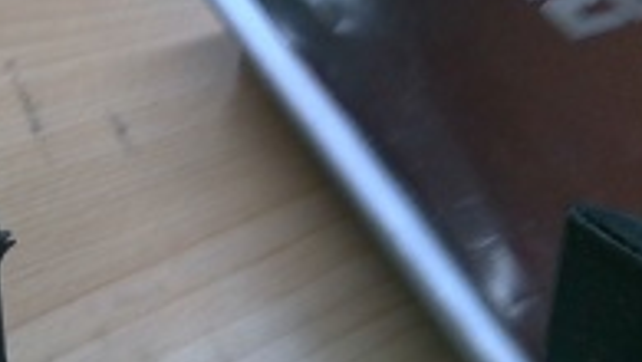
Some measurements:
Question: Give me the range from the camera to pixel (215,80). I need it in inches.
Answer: ~8.2 in

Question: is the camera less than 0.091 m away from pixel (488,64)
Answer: nope

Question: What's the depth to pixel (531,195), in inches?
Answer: ~5.9 in

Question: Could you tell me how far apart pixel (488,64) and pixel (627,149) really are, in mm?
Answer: ~35 mm

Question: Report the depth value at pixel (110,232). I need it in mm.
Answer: ~173 mm

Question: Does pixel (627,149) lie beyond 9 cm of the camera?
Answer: yep

